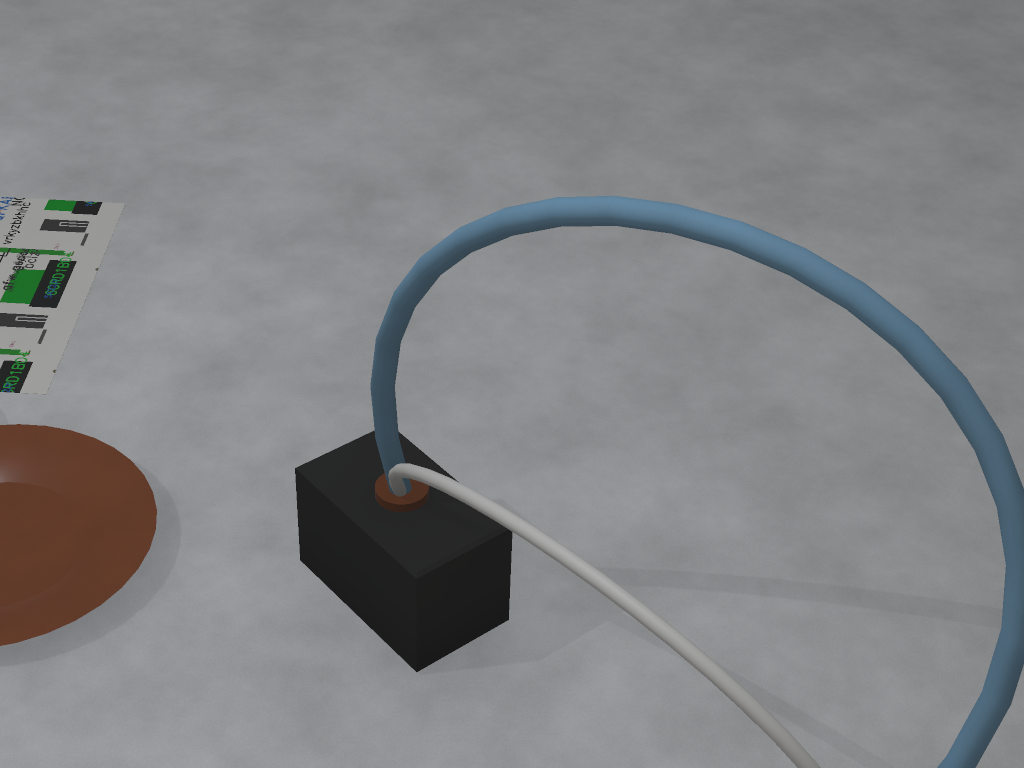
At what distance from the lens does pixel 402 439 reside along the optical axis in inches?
36.04

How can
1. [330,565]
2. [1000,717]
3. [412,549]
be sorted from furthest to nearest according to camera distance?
[330,565]
[412,549]
[1000,717]

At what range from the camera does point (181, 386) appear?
105.3 cm

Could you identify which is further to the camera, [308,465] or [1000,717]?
[308,465]

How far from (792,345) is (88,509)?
0.44m

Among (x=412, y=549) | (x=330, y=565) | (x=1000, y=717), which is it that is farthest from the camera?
(x=330, y=565)

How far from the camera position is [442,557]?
2.779 ft

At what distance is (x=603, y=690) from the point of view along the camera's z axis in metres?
0.87

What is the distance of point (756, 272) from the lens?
116.7 centimetres

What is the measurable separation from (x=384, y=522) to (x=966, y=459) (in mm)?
359

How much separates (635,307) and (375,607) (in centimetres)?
32.7

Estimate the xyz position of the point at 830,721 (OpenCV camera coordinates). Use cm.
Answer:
(15.4, 16.3, 86.2)

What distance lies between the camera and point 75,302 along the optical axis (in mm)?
1117

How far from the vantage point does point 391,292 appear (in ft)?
3.73

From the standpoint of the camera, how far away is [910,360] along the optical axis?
616mm

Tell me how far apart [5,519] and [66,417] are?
9.3 centimetres

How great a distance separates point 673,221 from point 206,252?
1.921 ft

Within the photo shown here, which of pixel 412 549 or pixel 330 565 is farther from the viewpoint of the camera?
pixel 330 565

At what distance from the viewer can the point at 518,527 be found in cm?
70.2

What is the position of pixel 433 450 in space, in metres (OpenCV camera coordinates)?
(-0.045, 0.038, 1.014)

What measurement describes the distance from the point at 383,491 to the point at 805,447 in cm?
27.7

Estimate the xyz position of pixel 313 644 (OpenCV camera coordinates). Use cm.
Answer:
(-9.9, 13.0, 89.2)
